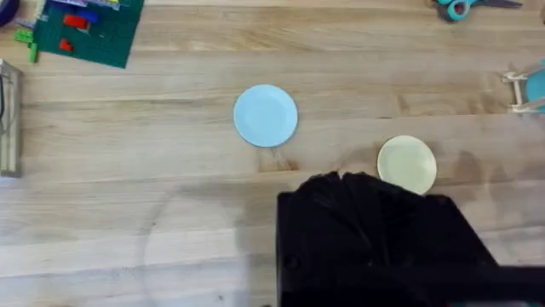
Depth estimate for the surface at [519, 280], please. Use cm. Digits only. 10.5
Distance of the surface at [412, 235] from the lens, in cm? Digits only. 13.9
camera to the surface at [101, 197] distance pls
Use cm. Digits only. 50.6
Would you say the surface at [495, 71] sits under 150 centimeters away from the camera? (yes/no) Yes.
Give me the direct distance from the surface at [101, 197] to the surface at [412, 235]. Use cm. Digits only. 50.1
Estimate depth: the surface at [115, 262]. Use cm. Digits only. 49.4
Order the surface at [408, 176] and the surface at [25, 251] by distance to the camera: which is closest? surface at [25, 251]
